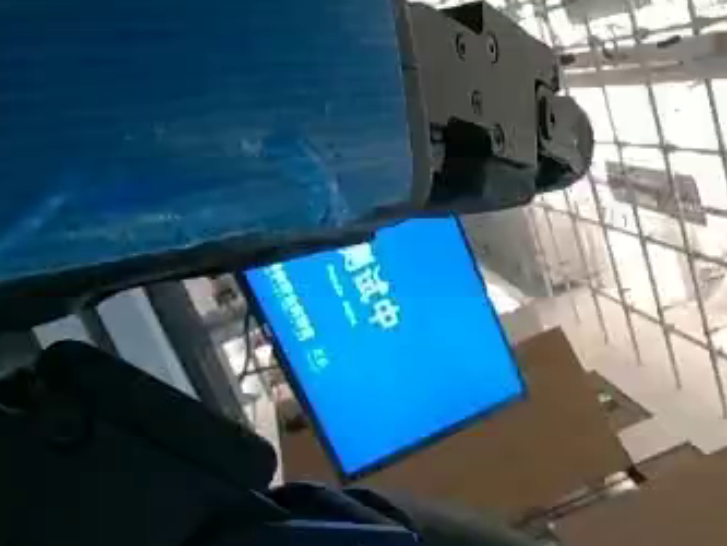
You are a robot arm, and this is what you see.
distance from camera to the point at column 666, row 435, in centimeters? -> 421.8 cm or so.
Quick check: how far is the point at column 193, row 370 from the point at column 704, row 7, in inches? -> Estimated: 132.4 in.
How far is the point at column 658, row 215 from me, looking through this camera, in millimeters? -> Roughly 4810 mm from the viewpoint.
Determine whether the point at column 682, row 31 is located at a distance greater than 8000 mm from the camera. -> No
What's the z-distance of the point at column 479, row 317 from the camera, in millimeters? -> Close to 1404 mm.
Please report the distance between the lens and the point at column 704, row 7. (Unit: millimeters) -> It's roughly 3832 mm from the lens.
